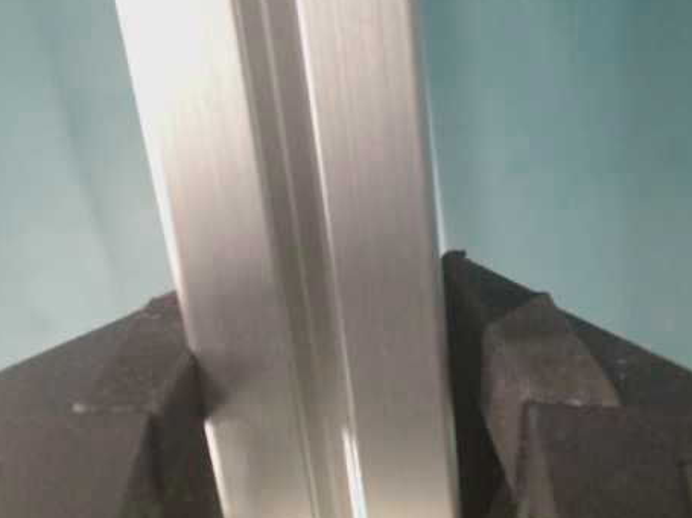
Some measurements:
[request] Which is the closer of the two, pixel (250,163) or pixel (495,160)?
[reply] I'd say pixel (250,163).
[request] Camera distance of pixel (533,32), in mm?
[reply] It's about 391 millimeters away.
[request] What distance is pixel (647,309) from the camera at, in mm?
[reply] 441 millimeters, roughly.
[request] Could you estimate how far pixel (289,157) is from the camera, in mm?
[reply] About 110 millimeters from the camera.
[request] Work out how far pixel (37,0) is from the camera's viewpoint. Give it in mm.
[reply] Roughly 386 millimeters.
